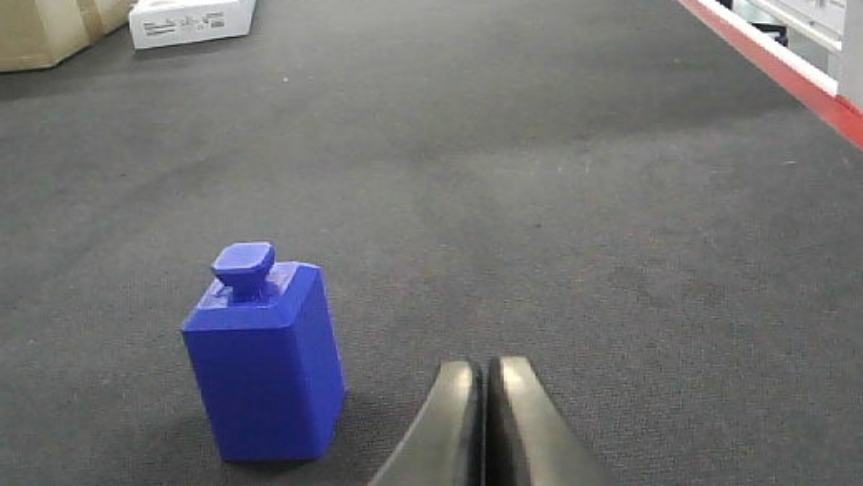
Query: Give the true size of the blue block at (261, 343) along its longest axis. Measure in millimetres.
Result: Somewhere around 92mm.
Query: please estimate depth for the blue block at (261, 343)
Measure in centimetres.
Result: Roughly 32.0cm from the viewpoint.
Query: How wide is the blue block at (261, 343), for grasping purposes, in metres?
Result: About 0.058m across.
